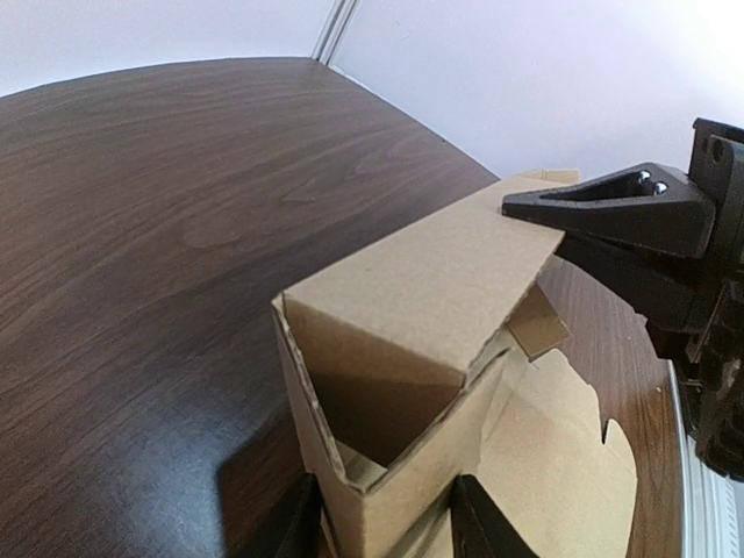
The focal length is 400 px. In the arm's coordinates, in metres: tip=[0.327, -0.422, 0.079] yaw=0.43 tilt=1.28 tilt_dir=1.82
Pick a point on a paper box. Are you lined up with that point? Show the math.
Paper box: at (409, 342)
Going straight down, the gripper lands at: (403, 492)
Offset right in the image: about -0.019 m
Offset up in the image: about 0.020 m
Image right, in the arm's axes = (cos(yaw), sin(yaw)) = (cos(0.43), sin(0.43)) = (0.909, 0.417)
Image up, in the arm's axes = (-sin(yaw), cos(yaw)) = (-0.417, 0.909)
Move = offset right * image right + offset up * image up = -0.019 * (0.909, 0.417) + 0.020 * (-0.417, 0.909) = (-0.026, 0.010) m
Goal = tip + move = (0.327, -0.422) + (-0.026, 0.010) = (0.301, -0.412) m
Distance to move = sqrt((-0.026)^2 + 0.010^2) = 0.028 m
Lined up (within 0.02 m)? 0.028 >= 0.02, so no
